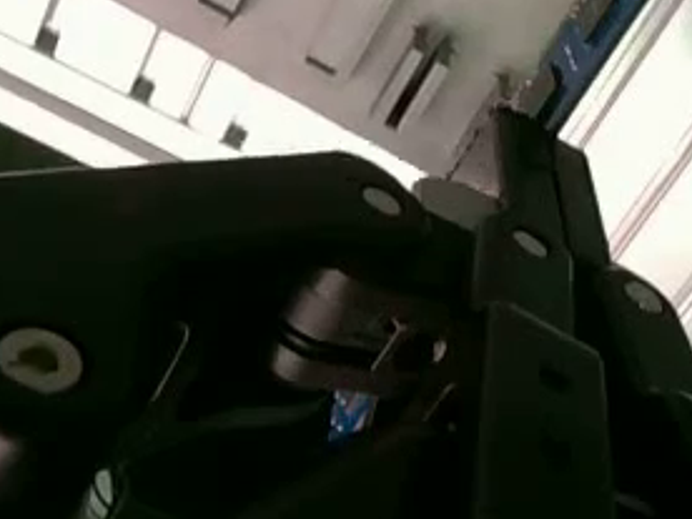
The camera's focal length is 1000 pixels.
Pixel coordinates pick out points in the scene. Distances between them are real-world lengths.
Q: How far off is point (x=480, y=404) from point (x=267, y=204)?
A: About 3.4 centimetres
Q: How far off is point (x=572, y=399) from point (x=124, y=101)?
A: About 33.7 centimetres
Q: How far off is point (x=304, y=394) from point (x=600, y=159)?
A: About 29.8 centimetres
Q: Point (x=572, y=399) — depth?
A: About 9.4 centimetres
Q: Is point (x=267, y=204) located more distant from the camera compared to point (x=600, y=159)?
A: No
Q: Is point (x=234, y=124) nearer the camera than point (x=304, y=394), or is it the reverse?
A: Point (x=304, y=394)
